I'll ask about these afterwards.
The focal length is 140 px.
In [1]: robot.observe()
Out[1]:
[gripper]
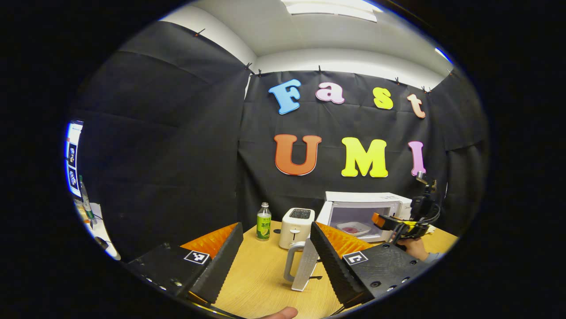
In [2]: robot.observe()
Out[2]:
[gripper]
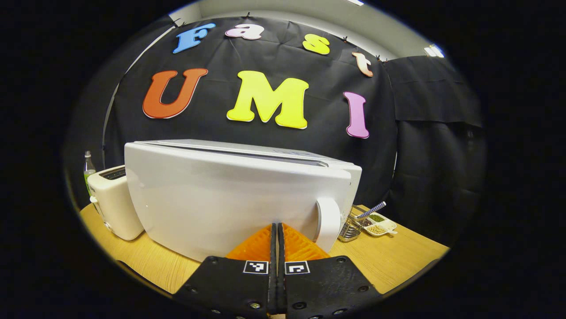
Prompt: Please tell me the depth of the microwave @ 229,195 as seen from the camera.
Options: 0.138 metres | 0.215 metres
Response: 0.138 metres

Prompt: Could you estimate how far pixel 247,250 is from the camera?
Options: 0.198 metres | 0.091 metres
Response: 0.091 metres

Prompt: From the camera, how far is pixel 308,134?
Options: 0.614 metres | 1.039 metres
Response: 0.614 metres

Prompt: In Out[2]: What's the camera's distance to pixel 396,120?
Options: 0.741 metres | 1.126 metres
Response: 0.741 metres

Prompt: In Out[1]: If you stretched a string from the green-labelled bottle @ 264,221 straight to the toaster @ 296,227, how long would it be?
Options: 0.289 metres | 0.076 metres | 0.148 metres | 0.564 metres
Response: 0.148 metres

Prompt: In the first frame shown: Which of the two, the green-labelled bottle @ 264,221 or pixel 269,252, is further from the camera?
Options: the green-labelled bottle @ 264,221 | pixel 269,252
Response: the green-labelled bottle @ 264,221

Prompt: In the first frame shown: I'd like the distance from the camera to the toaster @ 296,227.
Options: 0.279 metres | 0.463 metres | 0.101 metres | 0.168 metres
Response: 0.463 metres

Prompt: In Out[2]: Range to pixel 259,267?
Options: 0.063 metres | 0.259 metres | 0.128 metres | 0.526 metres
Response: 0.063 metres

